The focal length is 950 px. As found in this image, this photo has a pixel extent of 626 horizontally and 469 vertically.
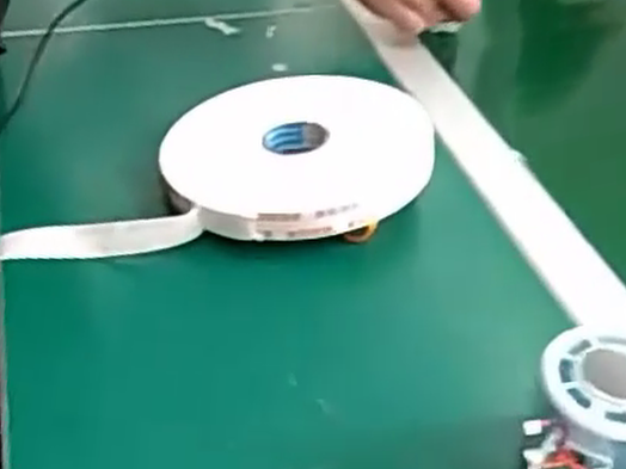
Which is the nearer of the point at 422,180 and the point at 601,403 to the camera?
the point at 601,403

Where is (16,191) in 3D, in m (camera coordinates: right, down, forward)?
(-0.194, -0.028, 0.600)

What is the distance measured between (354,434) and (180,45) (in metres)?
0.40

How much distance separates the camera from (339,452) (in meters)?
0.44

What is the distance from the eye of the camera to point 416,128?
0.58m

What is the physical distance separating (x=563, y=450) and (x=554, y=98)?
0.86m

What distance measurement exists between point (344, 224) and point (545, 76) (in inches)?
29.03

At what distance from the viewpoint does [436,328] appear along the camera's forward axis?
502mm

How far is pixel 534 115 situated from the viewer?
1.22 metres

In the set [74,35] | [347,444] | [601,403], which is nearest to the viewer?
[601,403]

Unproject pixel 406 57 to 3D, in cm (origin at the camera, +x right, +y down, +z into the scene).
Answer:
(7.1, -13.9, 74.9)

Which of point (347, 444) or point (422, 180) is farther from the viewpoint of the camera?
point (422, 180)

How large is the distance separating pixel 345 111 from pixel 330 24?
19.6cm

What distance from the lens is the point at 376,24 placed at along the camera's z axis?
0.77 m

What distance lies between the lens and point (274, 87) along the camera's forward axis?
0.64 meters

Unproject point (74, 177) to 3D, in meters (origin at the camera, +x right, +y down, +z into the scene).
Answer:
(-0.155, -0.037, 0.601)

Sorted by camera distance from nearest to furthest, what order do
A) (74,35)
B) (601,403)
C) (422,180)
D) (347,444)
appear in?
(601,403), (347,444), (422,180), (74,35)

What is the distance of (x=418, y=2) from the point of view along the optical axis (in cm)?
71.1

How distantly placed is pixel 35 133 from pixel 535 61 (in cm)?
74.1

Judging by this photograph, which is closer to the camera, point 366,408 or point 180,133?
point 366,408

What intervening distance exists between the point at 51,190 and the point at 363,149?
0.662 ft

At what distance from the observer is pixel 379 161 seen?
21.94 inches

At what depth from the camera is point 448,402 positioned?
0.46 metres
